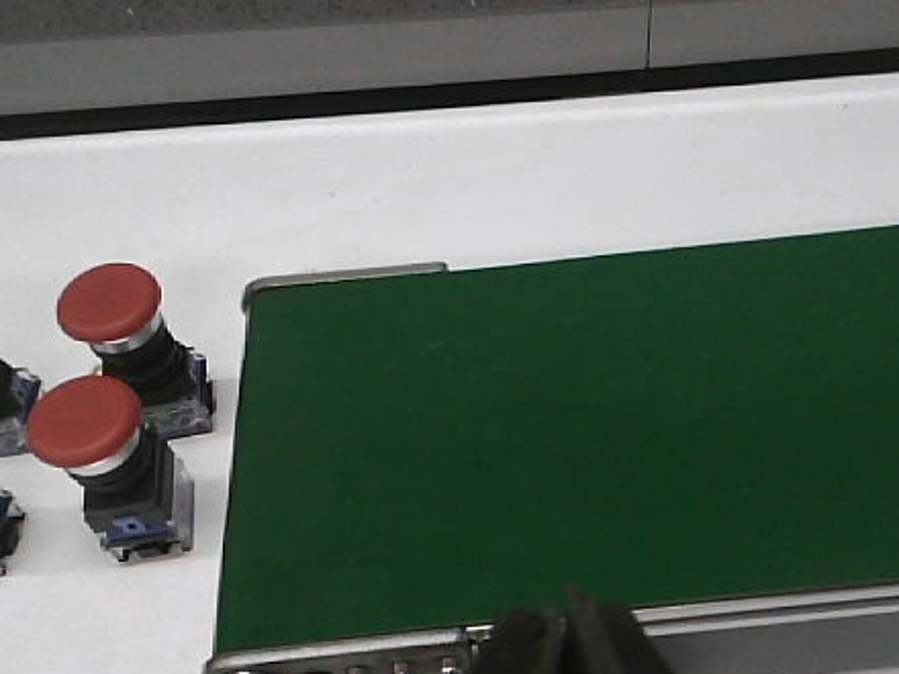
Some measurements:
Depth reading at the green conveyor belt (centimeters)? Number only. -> 34.8
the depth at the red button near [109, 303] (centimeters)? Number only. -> 37.8
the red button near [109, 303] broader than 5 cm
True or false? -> false
